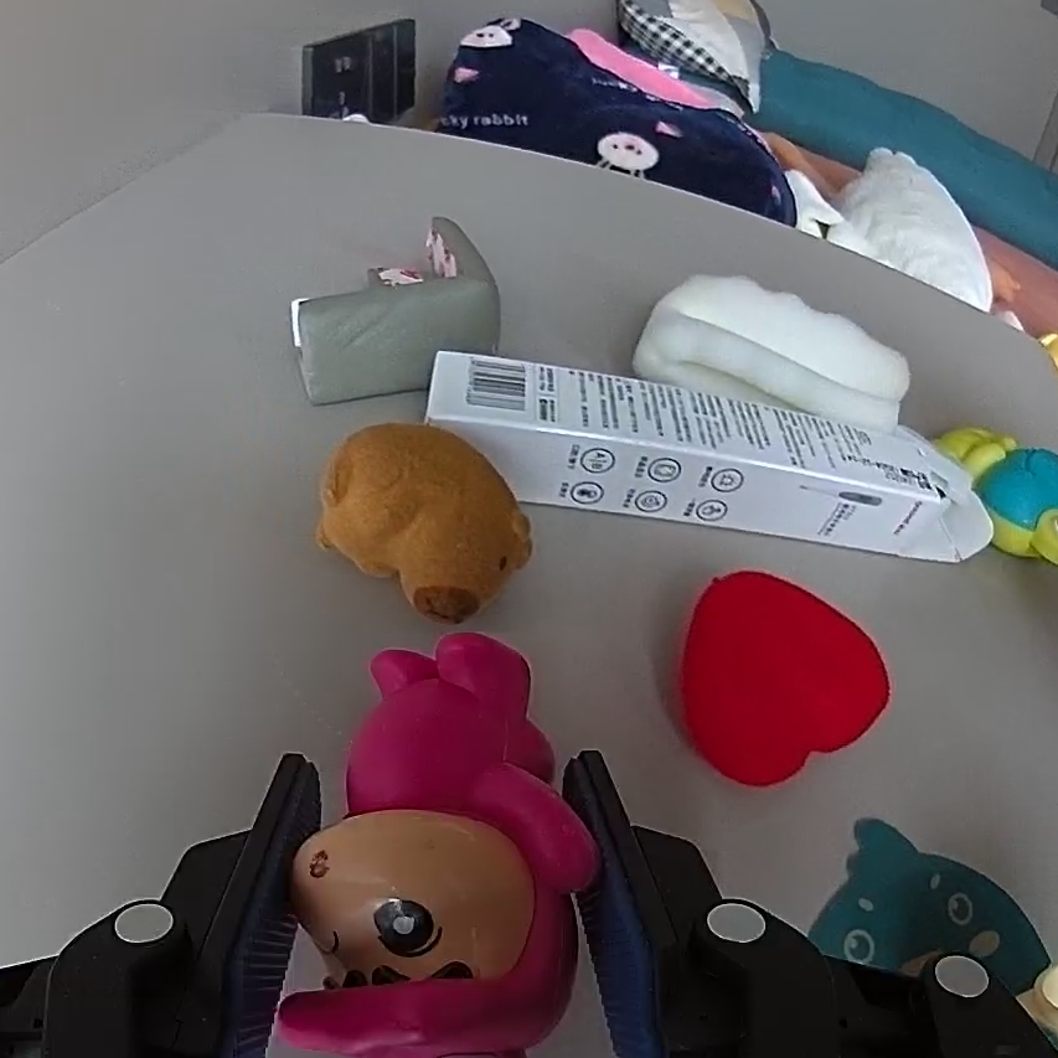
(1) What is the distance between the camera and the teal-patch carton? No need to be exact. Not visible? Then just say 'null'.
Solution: null
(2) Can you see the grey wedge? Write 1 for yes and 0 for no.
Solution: 1
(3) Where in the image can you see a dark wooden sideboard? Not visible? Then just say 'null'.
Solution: null
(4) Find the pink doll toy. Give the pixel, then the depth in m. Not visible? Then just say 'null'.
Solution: (x=443, y=886), 0.08 m
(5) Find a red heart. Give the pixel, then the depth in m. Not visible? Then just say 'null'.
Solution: (x=784, y=687), 0.14 m
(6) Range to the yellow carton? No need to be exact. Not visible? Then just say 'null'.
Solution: null
